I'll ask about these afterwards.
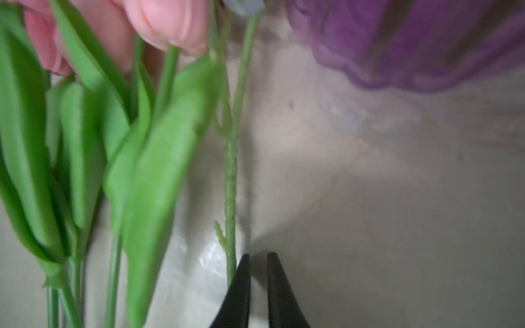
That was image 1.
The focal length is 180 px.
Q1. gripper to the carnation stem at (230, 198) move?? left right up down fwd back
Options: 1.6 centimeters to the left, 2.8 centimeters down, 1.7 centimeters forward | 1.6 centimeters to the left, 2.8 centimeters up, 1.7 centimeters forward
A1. 1.6 centimeters to the left, 2.8 centimeters up, 1.7 centimeters forward

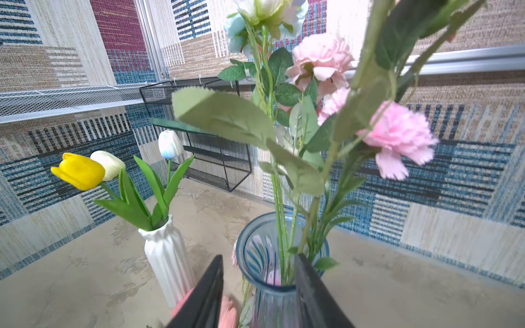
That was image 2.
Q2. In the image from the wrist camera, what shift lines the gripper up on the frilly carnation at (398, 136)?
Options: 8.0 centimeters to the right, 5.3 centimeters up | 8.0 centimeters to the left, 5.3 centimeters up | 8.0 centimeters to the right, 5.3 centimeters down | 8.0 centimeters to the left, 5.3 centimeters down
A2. 8.0 centimeters to the right, 5.3 centimeters up

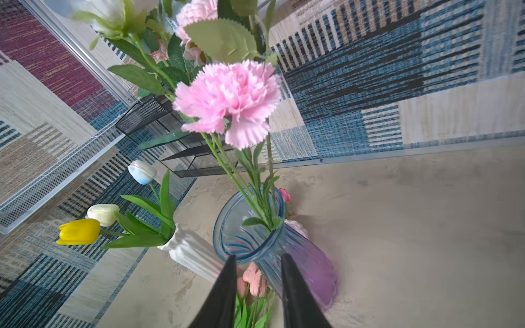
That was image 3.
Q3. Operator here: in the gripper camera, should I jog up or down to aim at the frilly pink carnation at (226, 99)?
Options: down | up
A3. up

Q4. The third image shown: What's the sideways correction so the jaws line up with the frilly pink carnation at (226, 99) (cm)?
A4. 2.0 centimeters to the left.

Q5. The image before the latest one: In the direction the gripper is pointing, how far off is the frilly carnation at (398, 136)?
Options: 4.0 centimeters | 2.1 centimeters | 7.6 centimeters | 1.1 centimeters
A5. 4.0 centimeters

